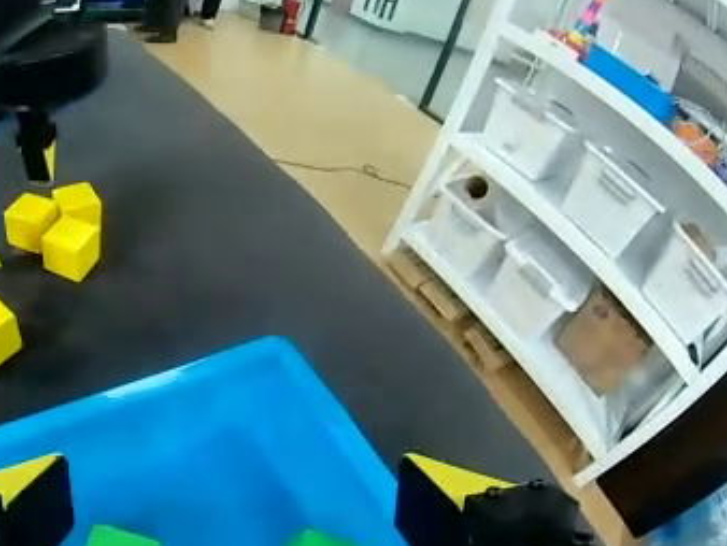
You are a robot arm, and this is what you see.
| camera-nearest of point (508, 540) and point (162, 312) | point (508, 540) |
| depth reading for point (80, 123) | 40 centimetres |
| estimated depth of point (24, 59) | 15 centimetres |
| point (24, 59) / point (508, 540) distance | 24 centimetres |
